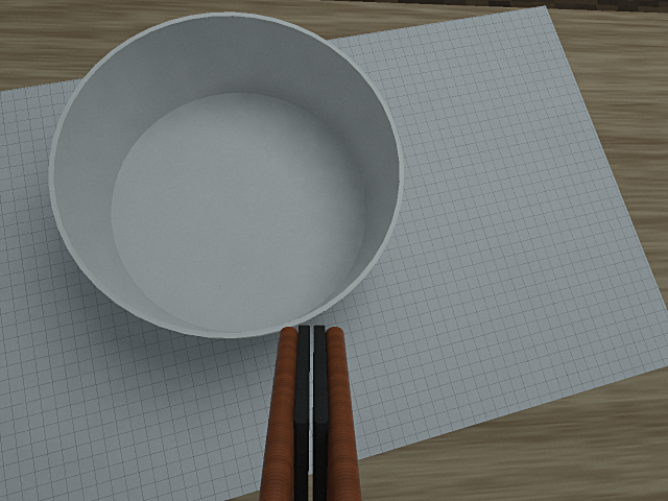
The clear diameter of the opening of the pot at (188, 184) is 218mm.
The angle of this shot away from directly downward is 15°.
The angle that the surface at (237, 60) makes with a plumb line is 5°.
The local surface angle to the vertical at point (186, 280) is 90°.
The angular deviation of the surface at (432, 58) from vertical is 90°.
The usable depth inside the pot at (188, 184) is 86mm.
